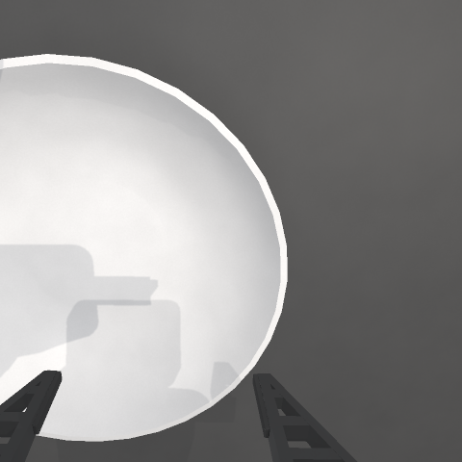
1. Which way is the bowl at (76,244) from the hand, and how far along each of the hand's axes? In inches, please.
2.0 in left, then 0.6 in up, then 3.2 in forward
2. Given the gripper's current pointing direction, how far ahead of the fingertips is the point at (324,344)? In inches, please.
3.5 in
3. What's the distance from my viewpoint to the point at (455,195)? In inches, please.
8.1 in
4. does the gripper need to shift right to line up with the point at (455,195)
yes
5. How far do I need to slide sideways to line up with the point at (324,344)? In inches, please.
3.8 in right
